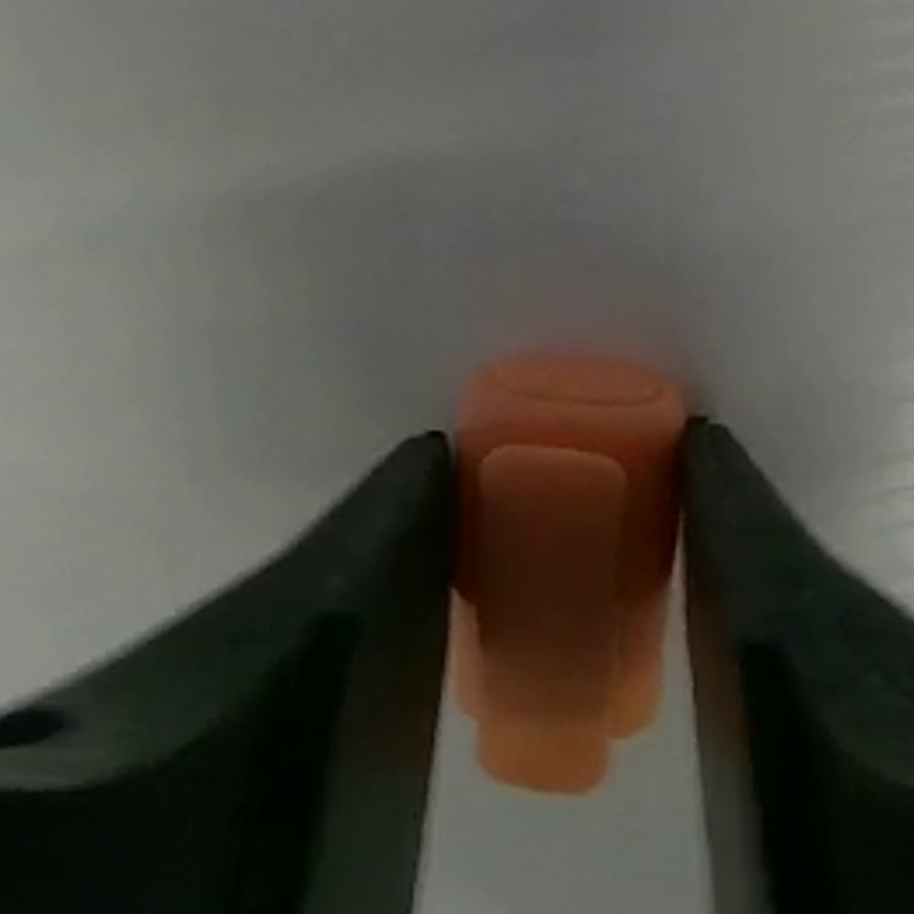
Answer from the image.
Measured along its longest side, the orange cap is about 2 inches.
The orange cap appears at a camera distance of 5 inches.
